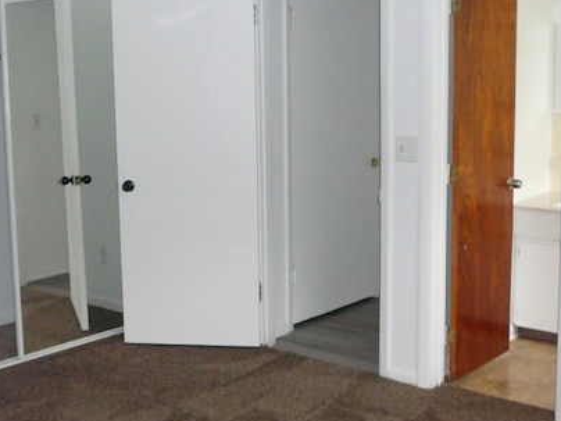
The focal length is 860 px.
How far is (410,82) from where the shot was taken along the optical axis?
3.98 meters

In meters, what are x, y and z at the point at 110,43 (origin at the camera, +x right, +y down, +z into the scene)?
(-0.97, -0.95, 4.82)

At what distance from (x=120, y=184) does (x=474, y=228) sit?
1.87 m

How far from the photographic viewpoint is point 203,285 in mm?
4672

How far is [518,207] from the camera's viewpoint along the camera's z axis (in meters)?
4.70

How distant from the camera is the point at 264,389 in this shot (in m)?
4.10

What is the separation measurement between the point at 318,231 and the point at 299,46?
3.66 ft

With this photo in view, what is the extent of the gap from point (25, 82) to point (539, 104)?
9.41ft

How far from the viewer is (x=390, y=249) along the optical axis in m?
4.18

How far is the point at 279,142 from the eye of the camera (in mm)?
4800

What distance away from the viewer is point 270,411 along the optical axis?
3.84 meters

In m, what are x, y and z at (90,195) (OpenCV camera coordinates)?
(-1.09, -0.09, 4.86)

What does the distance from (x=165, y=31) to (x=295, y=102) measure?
87cm

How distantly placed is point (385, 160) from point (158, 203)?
1280mm

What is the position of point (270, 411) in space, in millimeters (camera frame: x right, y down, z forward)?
(-48, 897, 3836)

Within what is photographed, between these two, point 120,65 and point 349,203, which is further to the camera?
point 349,203

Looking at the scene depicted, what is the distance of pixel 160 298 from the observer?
4.69 metres

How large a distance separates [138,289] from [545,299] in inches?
86.7

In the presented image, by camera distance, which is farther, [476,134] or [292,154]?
[292,154]

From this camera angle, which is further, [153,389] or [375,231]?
[375,231]

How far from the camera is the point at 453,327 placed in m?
4.16
